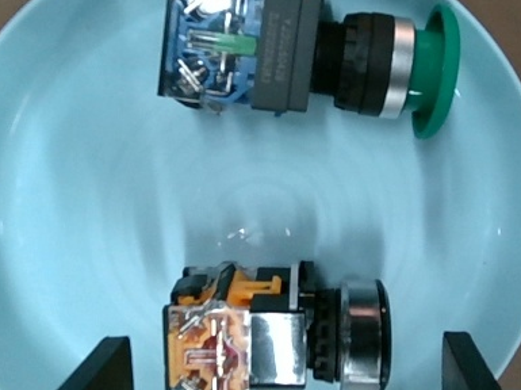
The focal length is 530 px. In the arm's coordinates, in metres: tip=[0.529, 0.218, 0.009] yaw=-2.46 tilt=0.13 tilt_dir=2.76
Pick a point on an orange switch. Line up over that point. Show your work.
Orange switch: at (279, 337)
Where the gripper would land: (290, 345)
Gap right in the image ≈ -0.003 m
Gap up in the image ≈ 0.008 m
Image right, in the arm's axes = (cos(yaw), sin(yaw)) = (cos(-2.46), sin(-2.46)) = (-0.777, -0.630)
Image up, in the arm's axes = (-sin(yaw), cos(yaw)) = (0.630, -0.777)
Move = gap right × image right + gap up × image up = -0.003 × (-0.777, -0.630) + 0.008 × (0.630, -0.777) = (0.007, -0.004) m
Target = tip + move = (0.529, 0.218) + (0.007, -0.004) = (0.536, 0.214) m
Distance to move = √(0.007² + (-0.004)²) = 0.008 m
Lined up to begin with (within 0.02 m)? 0.008 < 0.02, so yes
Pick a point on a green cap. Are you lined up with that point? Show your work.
Green cap: at (436, 71)
Where the gripper would land: (290, 345)
Gap right in the image ≈ 0.042 m
Gap up in the image ≈ 0.084 m
Image right, in the arm's axes = (cos(yaw), sin(yaw)) = (cos(-2.46), sin(-2.46)) = (-0.777, -0.630)
Image up, in the arm's axes = (-sin(yaw), cos(yaw)) = (0.630, -0.777)
Move = gap right × image right + gap up × image up = 0.042 × (-0.777, -0.630) + 0.084 × (0.630, -0.777) = (0.020, -0.092) m
Target = tip + move = (0.529, 0.218) + (0.020, -0.092) = (0.549, 0.126) m
Distance to move = √(0.020² + (-0.092)²) = 0.094 m
Lined up (within 0.02 m)? 0.094 ≥ 0.02, so no
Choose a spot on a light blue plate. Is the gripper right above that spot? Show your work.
Light blue plate: at (23, 87)
Where the gripper would land: (290, 345)
Gap right in the image ≈ -0.077 m
Gap up in the image ≈ 0.082 m
Image right, in the arm's axes = (cos(yaw), sin(yaw)) = (cos(-2.46), sin(-2.46)) = (-0.777, -0.630)
Image up, in the arm's axes = (-sin(yaw), cos(yaw)) = (0.630, -0.777)
Move = gap right × image right + gap up × image up = -0.077 × (-0.777, -0.630) + 0.082 × (0.630, -0.777) = (0.111, -0.015) m
Target = tip + move = (0.529, 0.218) + (0.111, -0.015) = (0.640, 0.203) m
Distance to move = √(0.111² + (-0.015)²) = 0.112 m
Lined up (within 0.02 m)? 0.112 ≥ 0.02, so no
